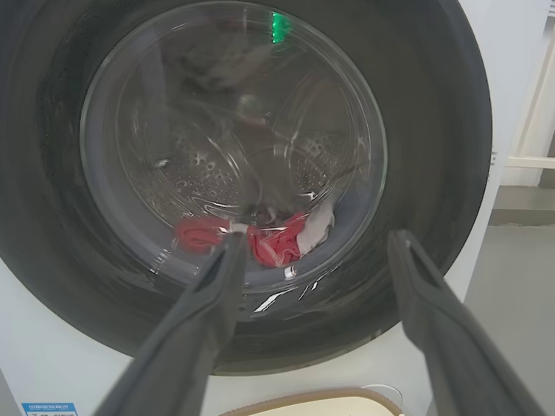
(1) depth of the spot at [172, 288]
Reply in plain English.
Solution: Seen from the camera, the spot at [172, 288] lies at a depth of 410mm.
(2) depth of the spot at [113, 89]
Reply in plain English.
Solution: Seen from the camera, the spot at [113, 89] lies at a depth of 333mm.
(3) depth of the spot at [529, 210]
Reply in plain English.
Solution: Seen from the camera, the spot at [529, 210] lies at a depth of 1179mm.
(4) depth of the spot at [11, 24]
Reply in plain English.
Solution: Seen from the camera, the spot at [11, 24] lies at a depth of 266mm.
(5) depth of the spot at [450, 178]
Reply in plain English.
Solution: Seen from the camera, the spot at [450, 178] lies at a depth of 319mm.
